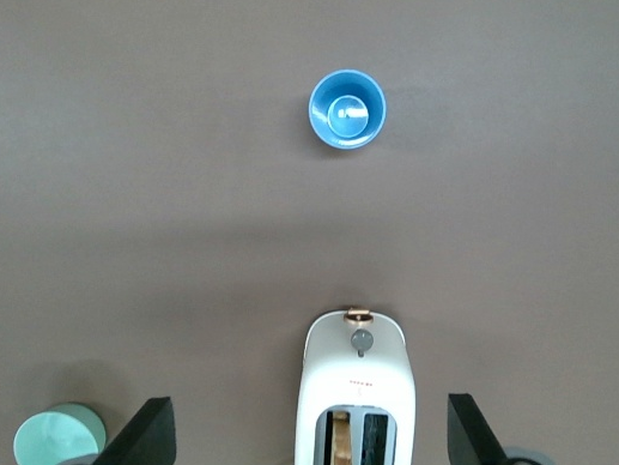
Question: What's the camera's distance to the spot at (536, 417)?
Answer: 0.649 meters.

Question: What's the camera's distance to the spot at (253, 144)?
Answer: 0.618 meters.

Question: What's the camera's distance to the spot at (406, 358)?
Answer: 0.535 meters.

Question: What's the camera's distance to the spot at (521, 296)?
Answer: 0.619 meters.

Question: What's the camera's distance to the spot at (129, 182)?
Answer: 0.642 meters.

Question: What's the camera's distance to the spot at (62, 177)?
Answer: 0.650 meters.

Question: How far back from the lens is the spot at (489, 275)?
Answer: 0.619 meters.

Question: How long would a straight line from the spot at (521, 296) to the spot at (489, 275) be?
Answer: 0.056 meters.

